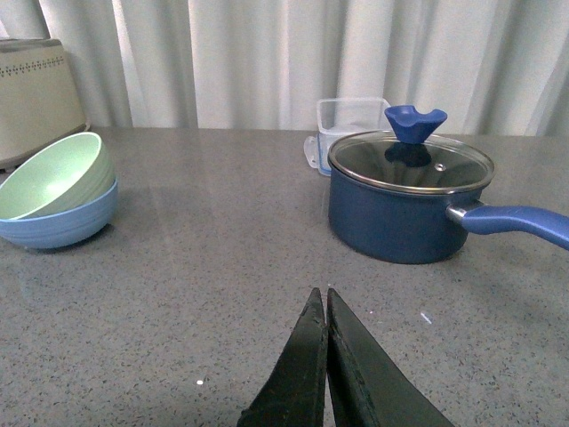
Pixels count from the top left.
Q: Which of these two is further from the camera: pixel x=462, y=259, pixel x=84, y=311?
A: Pixel x=462, y=259
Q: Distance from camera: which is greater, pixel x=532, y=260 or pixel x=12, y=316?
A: Pixel x=532, y=260
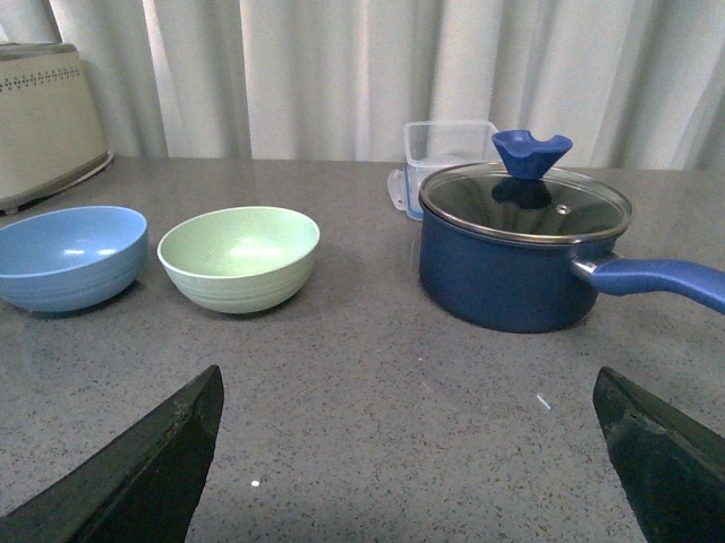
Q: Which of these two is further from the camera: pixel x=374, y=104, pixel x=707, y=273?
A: Pixel x=374, y=104
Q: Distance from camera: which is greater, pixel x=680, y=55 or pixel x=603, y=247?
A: Pixel x=680, y=55
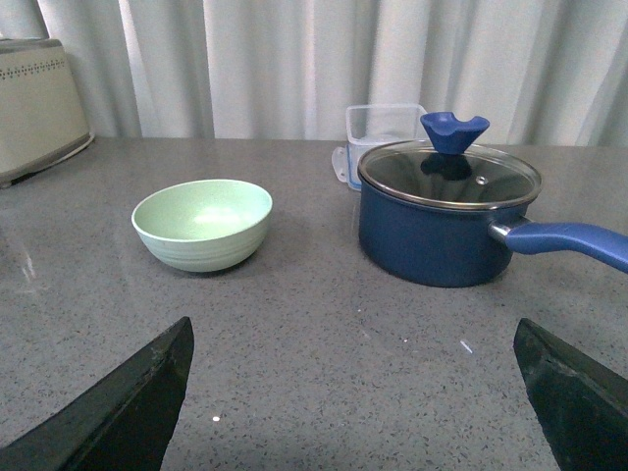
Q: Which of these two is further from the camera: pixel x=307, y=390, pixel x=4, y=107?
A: Pixel x=4, y=107
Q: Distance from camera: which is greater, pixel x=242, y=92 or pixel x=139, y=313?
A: Pixel x=242, y=92
